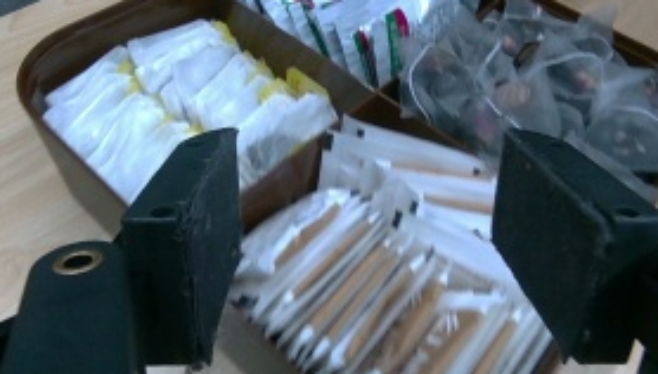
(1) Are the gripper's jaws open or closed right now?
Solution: The gripper's jaws are open.
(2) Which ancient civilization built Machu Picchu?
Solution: The Inca
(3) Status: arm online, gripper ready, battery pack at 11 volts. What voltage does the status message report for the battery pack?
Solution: 11 volts
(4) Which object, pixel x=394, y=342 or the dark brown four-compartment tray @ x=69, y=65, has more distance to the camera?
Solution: The dark brown four-compartment tray @ x=69, y=65.
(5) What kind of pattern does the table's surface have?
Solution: Woodgrain
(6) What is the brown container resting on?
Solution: It is resting on a light wooden-looking table.
